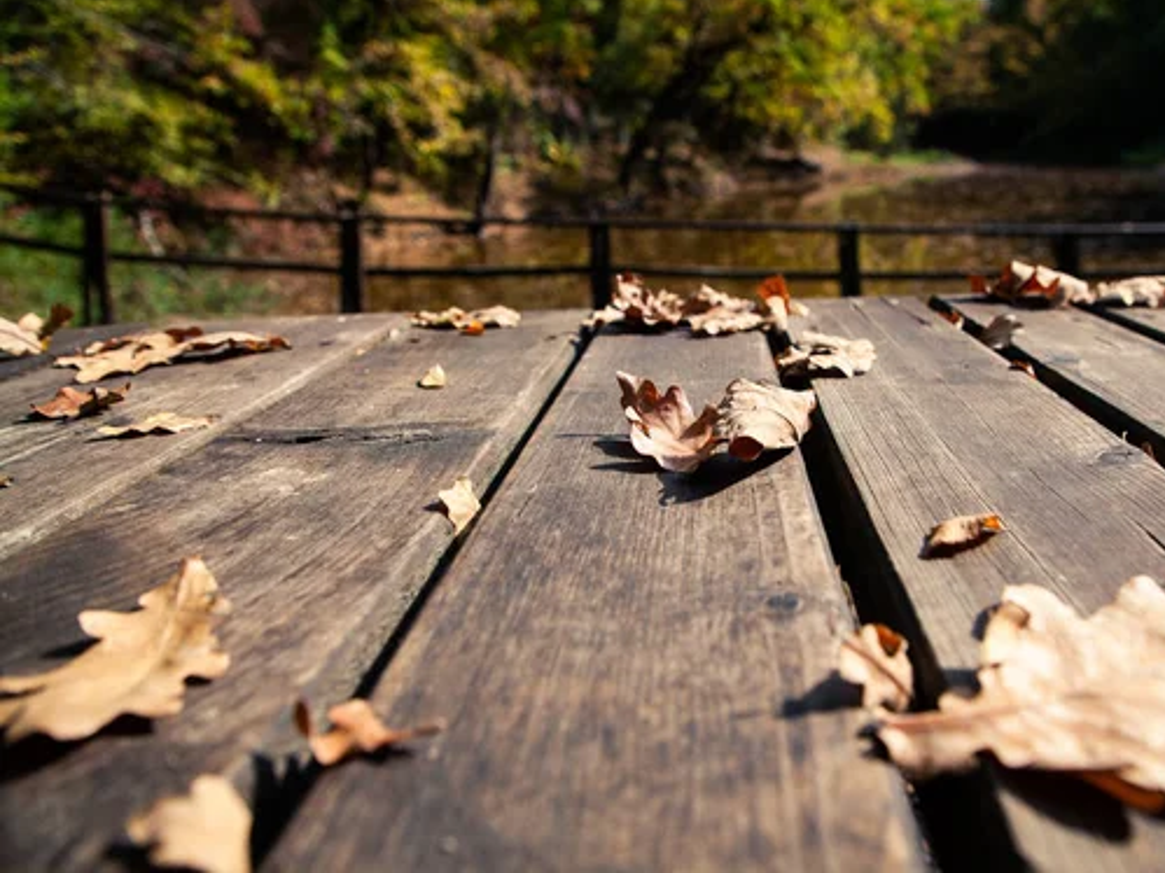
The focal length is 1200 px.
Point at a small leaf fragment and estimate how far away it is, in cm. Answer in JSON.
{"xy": [353, 731], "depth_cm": 29.3}
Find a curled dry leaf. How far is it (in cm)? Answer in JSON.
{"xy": [1149, 703], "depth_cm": 30.4}
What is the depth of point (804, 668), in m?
0.319
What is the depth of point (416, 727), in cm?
29.8
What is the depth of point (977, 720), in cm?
29.5
